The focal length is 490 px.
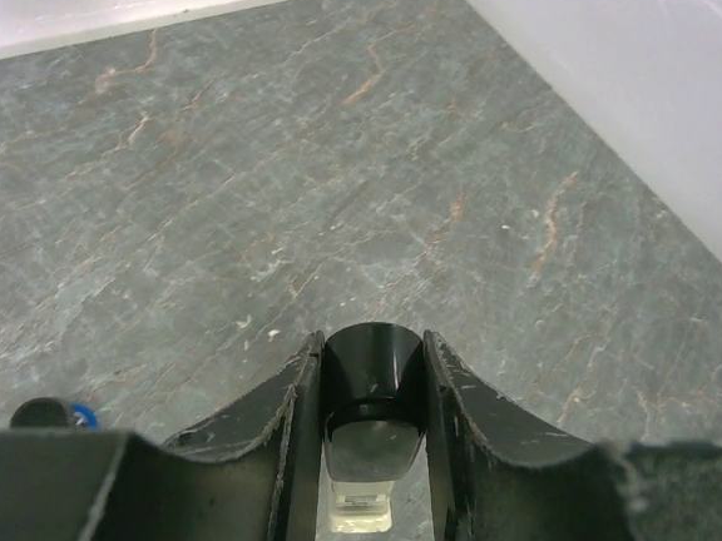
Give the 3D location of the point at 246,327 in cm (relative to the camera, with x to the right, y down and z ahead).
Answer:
(-9.1, 4.6, 39.5)

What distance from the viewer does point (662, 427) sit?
1.451 ft

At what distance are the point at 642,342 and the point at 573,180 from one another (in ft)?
0.671

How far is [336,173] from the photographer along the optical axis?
0.492 m

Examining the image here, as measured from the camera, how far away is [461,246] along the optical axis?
487mm

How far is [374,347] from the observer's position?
129 millimetres

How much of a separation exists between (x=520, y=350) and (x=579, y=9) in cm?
46.1

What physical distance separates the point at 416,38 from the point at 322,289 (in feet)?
1.271

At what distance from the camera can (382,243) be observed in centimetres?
46.5

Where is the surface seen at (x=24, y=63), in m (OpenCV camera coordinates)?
(-0.307, -0.190, 0.465)

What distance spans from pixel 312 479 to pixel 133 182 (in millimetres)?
390

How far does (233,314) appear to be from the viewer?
1.305ft

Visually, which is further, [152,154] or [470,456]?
[152,154]

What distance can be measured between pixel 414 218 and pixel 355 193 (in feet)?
0.207

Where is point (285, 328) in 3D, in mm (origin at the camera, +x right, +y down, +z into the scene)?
(-61, 48, 403)

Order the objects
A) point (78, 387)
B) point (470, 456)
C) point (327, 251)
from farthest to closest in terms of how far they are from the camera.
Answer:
point (327, 251), point (78, 387), point (470, 456)

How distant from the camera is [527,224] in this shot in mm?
522

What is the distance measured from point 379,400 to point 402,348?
0.017 m

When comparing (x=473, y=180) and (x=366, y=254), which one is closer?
(x=366, y=254)

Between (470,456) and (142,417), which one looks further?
(142,417)

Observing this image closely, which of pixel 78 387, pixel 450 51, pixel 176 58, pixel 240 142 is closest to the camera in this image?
pixel 78 387

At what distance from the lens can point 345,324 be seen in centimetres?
41.7

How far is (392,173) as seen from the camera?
1.674ft
